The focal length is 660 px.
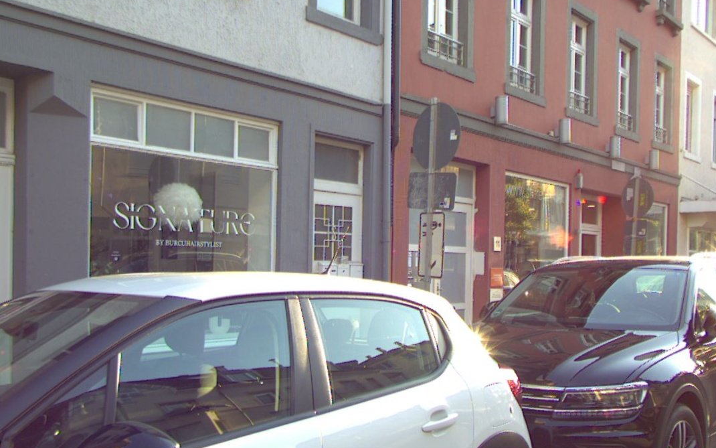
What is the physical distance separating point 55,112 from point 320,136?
3.49 meters

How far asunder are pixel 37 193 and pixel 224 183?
348 centimetres

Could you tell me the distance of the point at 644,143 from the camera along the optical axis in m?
16.2

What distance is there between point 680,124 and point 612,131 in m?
4.30

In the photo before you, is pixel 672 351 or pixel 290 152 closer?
pixel 672 351

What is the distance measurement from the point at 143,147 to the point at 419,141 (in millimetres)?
2736

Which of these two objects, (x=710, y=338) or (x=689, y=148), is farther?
(x=689, y=148)

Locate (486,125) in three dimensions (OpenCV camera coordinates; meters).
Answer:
(2.06, -1.52, 11.09)

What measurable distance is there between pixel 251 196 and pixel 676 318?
505 cm

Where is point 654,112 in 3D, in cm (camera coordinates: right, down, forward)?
(704, -254, 1680)

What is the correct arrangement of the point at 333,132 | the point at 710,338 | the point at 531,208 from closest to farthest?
the point at 710,338 < the point at 333,132 < the point at 531,208

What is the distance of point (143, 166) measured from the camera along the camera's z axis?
10663mm

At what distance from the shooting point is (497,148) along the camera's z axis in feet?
37.6

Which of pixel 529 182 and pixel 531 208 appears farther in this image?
pixel 531 208

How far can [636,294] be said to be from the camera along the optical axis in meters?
6.96

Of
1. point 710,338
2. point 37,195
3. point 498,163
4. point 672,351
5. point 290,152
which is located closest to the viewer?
point 672,351

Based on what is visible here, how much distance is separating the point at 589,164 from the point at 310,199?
25.9 feet

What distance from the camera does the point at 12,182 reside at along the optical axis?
19.8ft

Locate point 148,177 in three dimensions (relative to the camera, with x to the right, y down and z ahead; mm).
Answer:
(-3395, -735, 10556)

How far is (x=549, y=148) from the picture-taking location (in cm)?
1277

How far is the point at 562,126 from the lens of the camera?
12981mm

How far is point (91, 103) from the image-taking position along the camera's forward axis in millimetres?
6190

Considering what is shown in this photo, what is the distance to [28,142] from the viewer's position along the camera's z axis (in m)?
5.80
